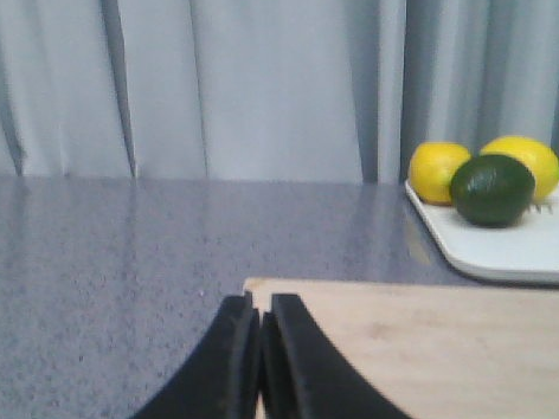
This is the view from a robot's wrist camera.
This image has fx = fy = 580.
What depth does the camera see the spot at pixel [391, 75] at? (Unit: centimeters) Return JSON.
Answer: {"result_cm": 67.6}
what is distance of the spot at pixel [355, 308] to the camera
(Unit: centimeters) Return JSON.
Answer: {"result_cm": 35.0}
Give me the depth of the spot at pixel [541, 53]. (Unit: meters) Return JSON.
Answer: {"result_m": 0.673}
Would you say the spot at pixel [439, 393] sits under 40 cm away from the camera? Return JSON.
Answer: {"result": true}
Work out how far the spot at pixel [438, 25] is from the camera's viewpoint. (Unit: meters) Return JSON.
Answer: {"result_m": 0.677}
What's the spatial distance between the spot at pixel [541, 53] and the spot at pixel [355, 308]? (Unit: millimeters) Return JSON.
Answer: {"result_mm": 473}
